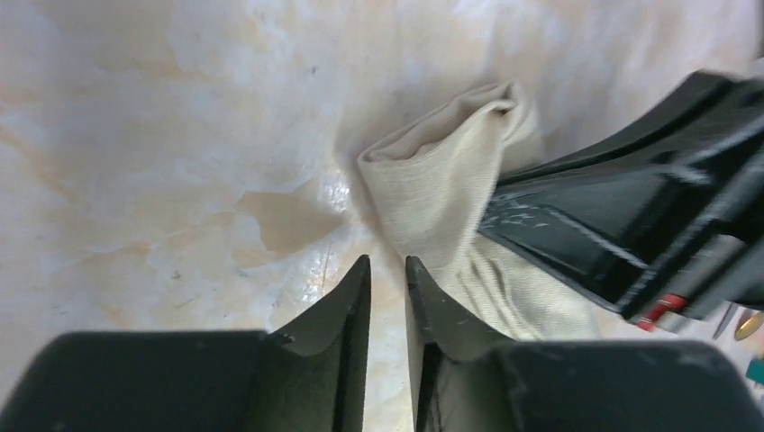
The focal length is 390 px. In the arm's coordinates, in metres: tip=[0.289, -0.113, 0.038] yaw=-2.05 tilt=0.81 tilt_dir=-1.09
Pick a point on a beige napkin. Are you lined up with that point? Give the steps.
Beige napkin: at (431, 168)
Spot straight below the gripper: (356, 247)
Offset right in the picture ~ 0.022 m
Offset up in the picture ~ 0.036 m
Picture right, in the arm's axes = (cos(yaw), sin(yaw)) = (cos(-2.05), sin(-2.05)) = (-0.461, -0.887)
Picture up, in the arm's axes = (-sin(yaw), cos(yaw)) = (0.887, -0.461)
Move = offset right * picture right + offset up * picture up = 0.022 * (-0.461, -0.887) + 0.036 * (0.887, -0.461) = (0.022, -0.036) m
Target = tip + move = (0.289, -0.113) + (0.022, -0.036) = (0.311, -0.149) m
Length of the move = sqrt(0.022**2 + (-0.036)**2) = 0.042 m
Lined up (within 0.02 m)? 0.042 >= 0.02, so no
